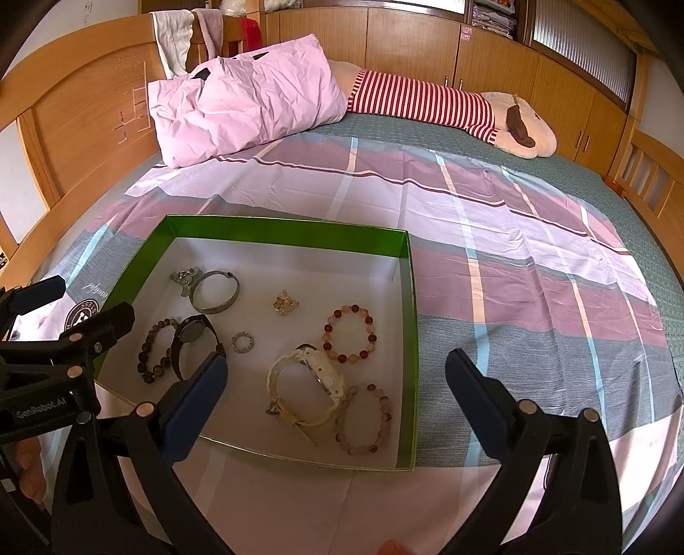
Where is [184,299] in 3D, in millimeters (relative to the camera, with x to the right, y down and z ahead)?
(-179, 25, 268)

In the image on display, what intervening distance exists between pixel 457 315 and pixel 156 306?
1.131 feet

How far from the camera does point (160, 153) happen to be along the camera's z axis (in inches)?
21.83

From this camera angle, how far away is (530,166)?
2.011 feet

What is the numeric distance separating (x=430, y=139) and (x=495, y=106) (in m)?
0.367

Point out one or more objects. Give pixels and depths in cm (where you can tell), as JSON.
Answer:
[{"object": "checked bedspread", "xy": [535, 277], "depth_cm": 29.6}, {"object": "white watch", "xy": [308, 389], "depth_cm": 21.3}, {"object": "pink bead bracelet", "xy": [364, 420]}]

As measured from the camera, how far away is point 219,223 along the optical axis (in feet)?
0.850

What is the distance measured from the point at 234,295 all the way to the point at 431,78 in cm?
113.6

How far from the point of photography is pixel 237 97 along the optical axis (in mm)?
470

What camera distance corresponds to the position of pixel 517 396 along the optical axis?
19.8cm

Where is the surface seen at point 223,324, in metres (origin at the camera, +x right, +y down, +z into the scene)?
(-0.119, 0.048, 0.251)

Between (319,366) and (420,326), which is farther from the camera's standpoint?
(420,326)

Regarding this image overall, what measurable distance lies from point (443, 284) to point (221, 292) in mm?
256

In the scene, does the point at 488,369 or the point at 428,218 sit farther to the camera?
the point at 428,218

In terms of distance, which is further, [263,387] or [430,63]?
[430,63]

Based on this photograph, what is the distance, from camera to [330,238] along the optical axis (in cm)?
25.9

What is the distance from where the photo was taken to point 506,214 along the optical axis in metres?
0.400

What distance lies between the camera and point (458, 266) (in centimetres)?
31.4
